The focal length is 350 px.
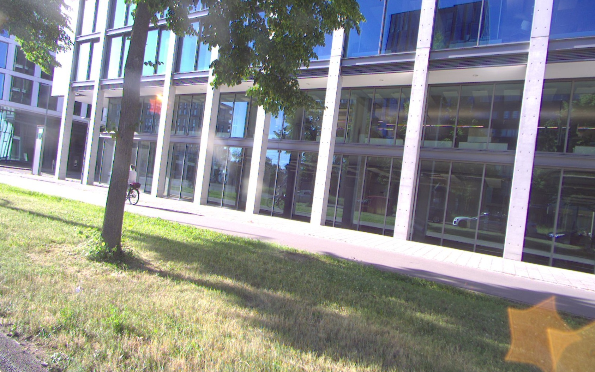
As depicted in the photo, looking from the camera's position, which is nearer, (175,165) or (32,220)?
(32,220)

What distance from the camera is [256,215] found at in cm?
1712

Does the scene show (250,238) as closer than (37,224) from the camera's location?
No

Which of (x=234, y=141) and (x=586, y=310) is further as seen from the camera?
(x=234, y=141)

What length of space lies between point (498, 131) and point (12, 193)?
1900cm

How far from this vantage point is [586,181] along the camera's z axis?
20325mm

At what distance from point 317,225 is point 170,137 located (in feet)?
38.0

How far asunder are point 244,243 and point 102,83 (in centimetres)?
2222

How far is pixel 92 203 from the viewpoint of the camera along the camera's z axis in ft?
48.4

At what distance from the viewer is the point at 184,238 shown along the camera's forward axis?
331 inches

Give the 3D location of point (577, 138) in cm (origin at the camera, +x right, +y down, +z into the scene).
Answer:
(1793, -293, 2251)

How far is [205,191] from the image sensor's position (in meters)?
19.4

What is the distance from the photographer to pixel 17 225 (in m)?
6.94

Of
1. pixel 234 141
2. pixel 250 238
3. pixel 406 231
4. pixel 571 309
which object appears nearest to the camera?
pixel 571 309

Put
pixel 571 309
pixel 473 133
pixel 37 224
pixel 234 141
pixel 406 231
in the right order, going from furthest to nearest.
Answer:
pixel 473 133 > pixel 234 141 > pixel 406 231 > pixel 37 224 > pixel 571 309

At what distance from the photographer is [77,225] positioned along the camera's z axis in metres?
7.92

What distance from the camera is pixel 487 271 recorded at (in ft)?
30.5

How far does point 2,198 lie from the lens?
1081 cm

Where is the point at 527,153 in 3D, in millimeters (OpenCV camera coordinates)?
(7659, -1057, 11726)

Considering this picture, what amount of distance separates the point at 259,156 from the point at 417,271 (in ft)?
35.5

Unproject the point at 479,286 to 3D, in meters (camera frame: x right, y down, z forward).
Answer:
(3.85, 2.06, 7.37)

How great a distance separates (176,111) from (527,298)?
2497 cm

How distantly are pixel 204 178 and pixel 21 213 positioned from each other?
11.1 meters
